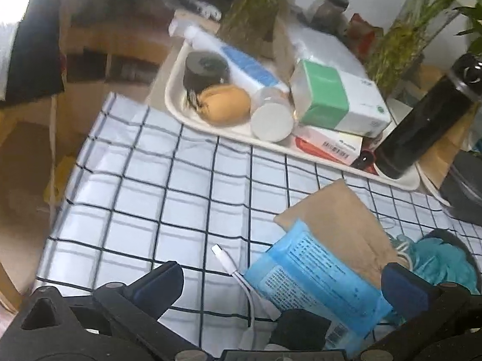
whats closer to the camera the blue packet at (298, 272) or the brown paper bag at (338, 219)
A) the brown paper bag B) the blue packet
B)
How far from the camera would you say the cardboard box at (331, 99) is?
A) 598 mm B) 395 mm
B)
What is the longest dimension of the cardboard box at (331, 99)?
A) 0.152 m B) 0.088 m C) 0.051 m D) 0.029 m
A)
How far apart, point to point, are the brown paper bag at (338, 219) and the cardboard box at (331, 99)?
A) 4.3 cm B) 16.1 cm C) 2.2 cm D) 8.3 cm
B)
